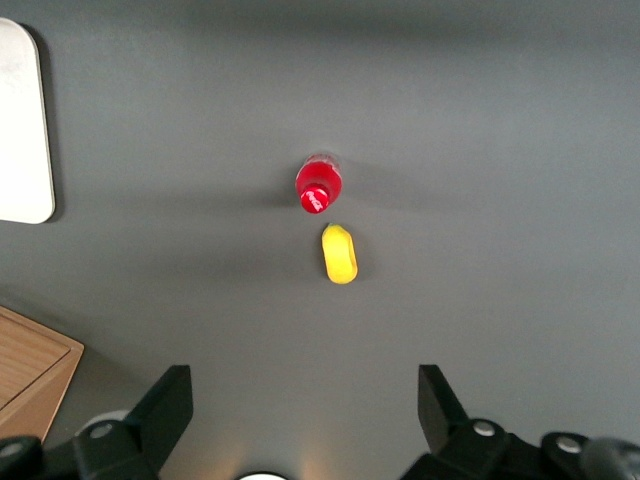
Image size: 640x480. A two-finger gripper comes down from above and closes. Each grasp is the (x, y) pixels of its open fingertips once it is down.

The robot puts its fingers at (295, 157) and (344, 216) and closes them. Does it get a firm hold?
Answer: Yes

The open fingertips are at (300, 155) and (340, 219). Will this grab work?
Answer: Yes

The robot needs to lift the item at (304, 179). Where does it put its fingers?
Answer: [[304, 155], [330, 225]]

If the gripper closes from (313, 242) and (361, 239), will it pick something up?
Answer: Yes

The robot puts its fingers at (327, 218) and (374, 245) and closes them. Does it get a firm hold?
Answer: No

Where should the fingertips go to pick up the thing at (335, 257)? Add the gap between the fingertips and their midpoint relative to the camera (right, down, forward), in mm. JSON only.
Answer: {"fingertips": [[318, 255], [360, 247]], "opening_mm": 59, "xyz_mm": [21, 15, 544]}

